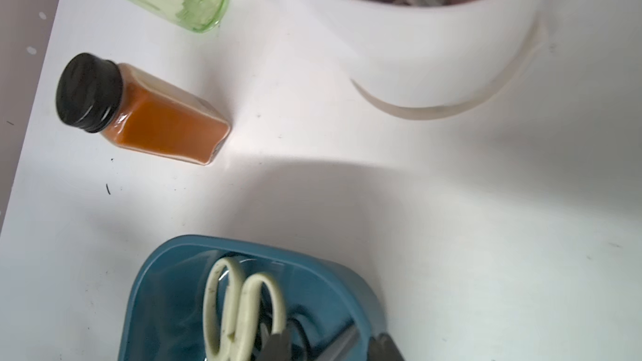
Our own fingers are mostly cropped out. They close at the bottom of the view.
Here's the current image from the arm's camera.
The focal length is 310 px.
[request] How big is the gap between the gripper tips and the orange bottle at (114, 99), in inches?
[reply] 6.8
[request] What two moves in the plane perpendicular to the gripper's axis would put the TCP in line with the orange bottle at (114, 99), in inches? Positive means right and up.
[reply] [-4.8, 1.6]
